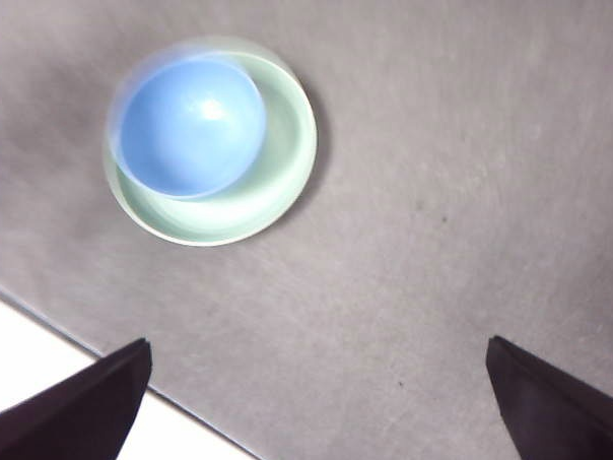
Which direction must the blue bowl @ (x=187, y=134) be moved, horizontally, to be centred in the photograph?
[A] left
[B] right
B
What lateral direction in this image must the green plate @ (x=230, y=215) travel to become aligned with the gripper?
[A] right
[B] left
A
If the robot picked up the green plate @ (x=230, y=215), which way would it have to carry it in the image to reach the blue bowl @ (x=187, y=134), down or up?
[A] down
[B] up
B
